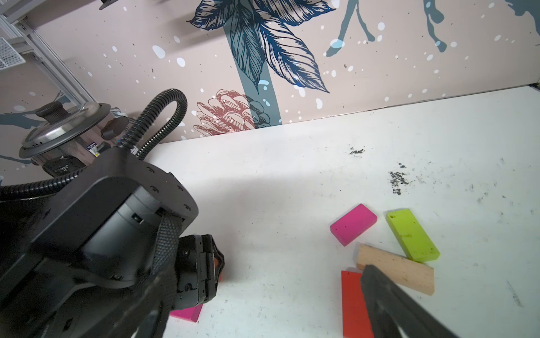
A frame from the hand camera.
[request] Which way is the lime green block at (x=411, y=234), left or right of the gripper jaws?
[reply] right
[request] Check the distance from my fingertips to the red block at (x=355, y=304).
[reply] roughly 17.1cm
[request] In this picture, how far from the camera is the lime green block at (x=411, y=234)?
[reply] roughly 23.7cm
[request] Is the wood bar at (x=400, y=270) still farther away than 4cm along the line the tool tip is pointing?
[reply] yes
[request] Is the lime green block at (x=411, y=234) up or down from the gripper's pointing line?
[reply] down
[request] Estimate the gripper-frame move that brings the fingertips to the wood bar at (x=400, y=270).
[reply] right 14.9cm; down 10.6cm; forward 8.2cm
